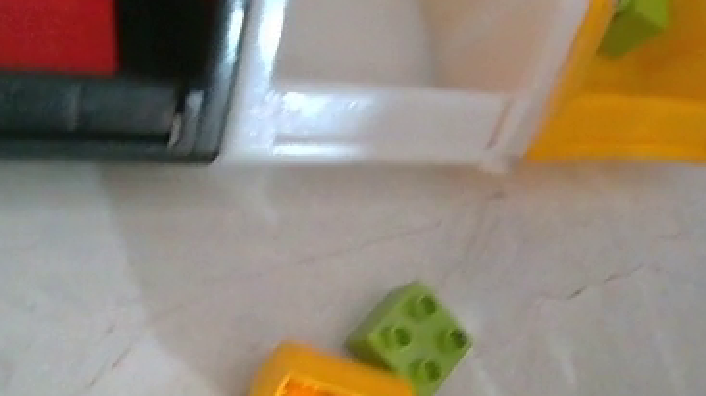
Estimate the width of the lime green lego located at (412, 337): is it below 0.015 m?
A: Yes B: No
Answer:
B: No
For a robot that picked up the red lego located at (27, 24), which way would it carry it to reach the lime green lego located at (412, 337), left or right in the frame?
A: left B: right
Answer:
B: right
in the picture, is the lime green lego located at (412, 337) down or up relative to the red lego located at (27, 24)?
A: down B: up
Answer:
A: down
